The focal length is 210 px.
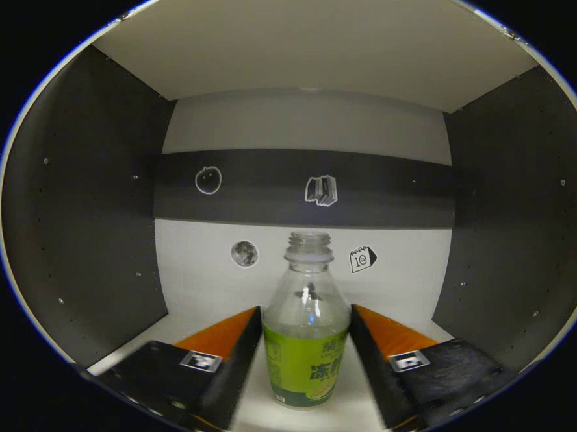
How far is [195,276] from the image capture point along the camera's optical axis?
11.84 inches

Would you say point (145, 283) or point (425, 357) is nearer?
point (425, 357)

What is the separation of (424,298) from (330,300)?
29.0cm

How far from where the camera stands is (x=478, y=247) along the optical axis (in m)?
0.204

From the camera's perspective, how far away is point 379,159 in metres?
0.278

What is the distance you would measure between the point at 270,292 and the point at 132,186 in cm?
27.5

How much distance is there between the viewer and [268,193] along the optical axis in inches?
11.33

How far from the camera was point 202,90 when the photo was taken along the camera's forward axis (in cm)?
26.6

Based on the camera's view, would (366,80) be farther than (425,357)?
Yes

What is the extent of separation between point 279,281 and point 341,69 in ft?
1.164

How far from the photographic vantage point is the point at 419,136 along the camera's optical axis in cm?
27.3

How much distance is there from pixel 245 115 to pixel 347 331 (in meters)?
0.328

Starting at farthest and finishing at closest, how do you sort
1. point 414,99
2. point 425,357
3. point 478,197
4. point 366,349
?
point 414,99 > point 478,197 > point 366,349 > point 425,357

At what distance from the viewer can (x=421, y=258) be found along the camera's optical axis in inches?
11.16

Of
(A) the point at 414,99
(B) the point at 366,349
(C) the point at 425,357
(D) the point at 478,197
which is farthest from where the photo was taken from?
(A) the point at 414,99

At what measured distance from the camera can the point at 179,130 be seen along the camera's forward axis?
289mm

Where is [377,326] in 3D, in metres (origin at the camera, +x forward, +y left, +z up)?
(0.105, -0.053, -0.079)

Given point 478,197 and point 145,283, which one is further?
point 145,283

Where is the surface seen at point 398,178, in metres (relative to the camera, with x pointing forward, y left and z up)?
(0.278, -0.163, 0.064)

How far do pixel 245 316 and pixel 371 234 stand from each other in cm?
22.0

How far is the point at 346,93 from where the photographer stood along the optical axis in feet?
0.897

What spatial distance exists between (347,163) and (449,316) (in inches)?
13.39

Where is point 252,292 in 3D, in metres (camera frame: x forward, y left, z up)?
(0.297, 0.057, -0.131)
